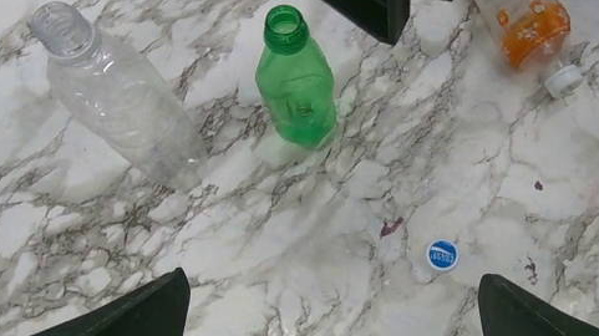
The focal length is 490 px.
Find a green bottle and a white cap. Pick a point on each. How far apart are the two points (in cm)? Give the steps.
Green bottle: at (295, 77), depth ≈ 36.3 cm
White cap: at (563, 77), depth ≈ 46.0 cm
Difference across the image ≈ 24.3 cm
Depth difference = 46.0 - 36.3 = 9.7 cm
Distance = √(difference across the image² + depth difference²) = √(24.3² + 9.7²) = 26.2 cm
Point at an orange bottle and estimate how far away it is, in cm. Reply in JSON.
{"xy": [518, 12], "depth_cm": 45.1}
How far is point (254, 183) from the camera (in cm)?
46.7
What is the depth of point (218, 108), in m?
0.488
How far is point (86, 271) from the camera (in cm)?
44.7
